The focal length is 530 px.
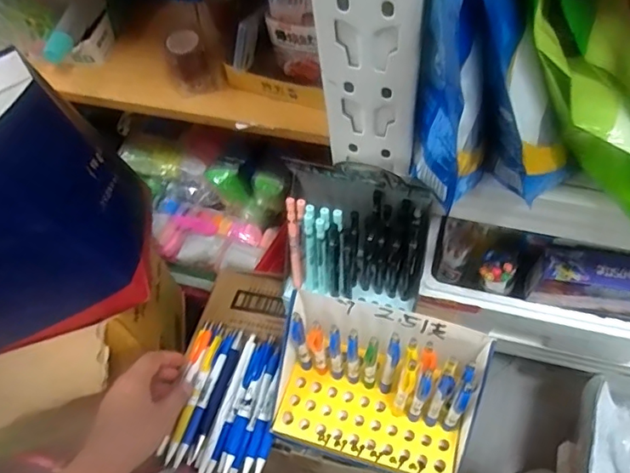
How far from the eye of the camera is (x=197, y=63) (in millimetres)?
607

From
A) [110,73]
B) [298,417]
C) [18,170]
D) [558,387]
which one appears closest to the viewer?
[18,170]

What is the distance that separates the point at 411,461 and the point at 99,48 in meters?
0.578

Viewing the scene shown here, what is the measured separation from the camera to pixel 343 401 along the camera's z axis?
20.27 inches

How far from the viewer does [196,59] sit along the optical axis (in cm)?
60.2

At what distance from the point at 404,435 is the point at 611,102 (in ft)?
1.102

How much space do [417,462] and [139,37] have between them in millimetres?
588

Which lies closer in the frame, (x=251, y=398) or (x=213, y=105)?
(x=251, y=398)

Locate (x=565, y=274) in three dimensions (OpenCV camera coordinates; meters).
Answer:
(0.288, 0.043, 0.591)

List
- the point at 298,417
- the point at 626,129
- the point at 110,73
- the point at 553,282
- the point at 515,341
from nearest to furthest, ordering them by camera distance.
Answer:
the point at 626,129
the point at 298,417
the point at 553,282
the point at 110,73
the point at 515,341

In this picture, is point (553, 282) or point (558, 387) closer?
point (553, 282)

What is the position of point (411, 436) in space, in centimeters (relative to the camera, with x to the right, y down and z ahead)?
(9.0, 18.8, 49.4)

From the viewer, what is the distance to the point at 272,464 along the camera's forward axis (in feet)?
2.885

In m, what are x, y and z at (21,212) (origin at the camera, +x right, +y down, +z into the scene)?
(-0.235, -0.020, 0.445)

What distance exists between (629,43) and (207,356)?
47.6cm

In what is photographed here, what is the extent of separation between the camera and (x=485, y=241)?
666 mm

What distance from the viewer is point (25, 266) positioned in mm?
483

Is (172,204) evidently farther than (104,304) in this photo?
Yes

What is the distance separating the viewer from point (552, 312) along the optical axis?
67.3 cm

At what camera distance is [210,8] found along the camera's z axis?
2.049 ft

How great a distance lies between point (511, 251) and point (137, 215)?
1.482ft

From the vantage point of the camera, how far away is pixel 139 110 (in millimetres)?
620

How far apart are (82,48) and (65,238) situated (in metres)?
0.274
